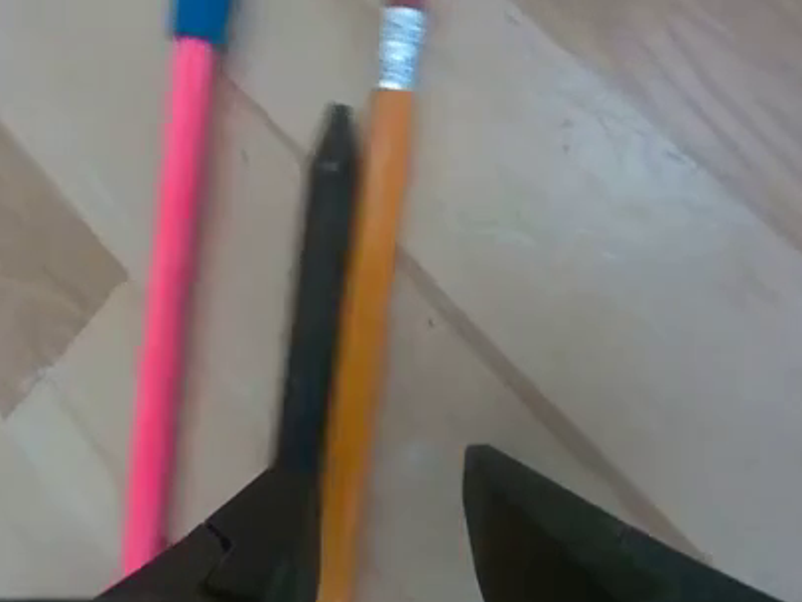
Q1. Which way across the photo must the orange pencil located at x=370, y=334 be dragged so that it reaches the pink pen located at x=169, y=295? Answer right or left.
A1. Left.

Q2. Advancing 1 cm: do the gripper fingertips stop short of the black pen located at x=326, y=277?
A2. Yep.

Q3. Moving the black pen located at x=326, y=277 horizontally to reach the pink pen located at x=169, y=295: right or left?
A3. Left.

